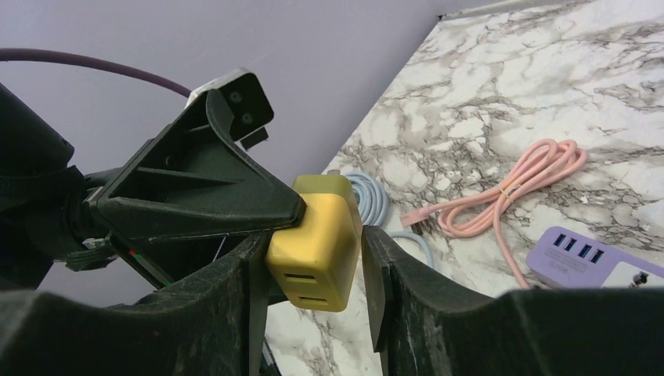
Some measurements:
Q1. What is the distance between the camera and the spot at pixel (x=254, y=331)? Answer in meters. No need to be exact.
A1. It's 0.11 meters away.

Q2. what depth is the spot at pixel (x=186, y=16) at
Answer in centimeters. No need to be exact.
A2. Approximately 56 centimeters.

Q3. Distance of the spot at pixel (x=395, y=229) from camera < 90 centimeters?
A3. Yep.

